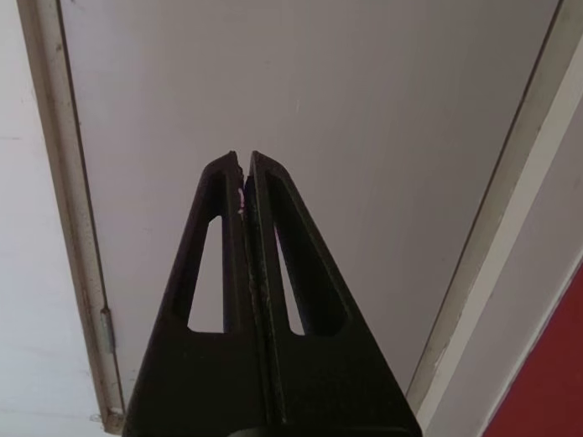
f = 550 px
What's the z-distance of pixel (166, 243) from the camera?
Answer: That's 29.7 inches.
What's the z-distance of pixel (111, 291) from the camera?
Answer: That's 32.1 inches.
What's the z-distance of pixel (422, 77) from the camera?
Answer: That's 24.5 inches.
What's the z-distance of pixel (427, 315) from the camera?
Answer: That's 34.4 inches.
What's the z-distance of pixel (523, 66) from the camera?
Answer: That's 24.6 inches.
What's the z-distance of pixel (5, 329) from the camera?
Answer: That's 32.0 inches.
